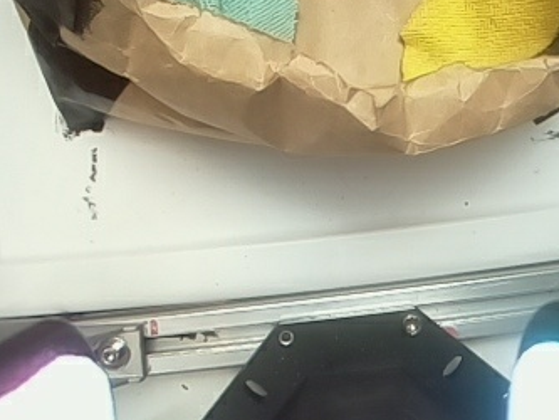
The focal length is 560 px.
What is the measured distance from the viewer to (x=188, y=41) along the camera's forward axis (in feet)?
0.556

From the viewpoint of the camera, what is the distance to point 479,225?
0.902 feet

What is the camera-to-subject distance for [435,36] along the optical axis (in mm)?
258

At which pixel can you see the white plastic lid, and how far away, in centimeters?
(287, 219), 27.9 centimeters

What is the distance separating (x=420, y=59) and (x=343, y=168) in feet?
0.215

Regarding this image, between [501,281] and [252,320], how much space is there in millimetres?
126

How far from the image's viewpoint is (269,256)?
0.280 m

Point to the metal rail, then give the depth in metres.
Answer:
(457, 309), 0.278 metres

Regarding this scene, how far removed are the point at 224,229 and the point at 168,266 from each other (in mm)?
33

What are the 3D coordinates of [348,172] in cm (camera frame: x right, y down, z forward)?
(3.4, -1.9, 27.7)

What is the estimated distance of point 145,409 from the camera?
0.287m

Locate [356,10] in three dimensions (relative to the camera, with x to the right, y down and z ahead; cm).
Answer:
(3.9, -10.0, 27.1)

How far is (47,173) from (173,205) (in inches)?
2.65

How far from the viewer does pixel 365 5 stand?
0.890 feet

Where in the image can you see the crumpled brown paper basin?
[287,91]

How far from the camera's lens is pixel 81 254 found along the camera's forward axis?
0.284 meters

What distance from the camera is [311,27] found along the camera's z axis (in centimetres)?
27.3
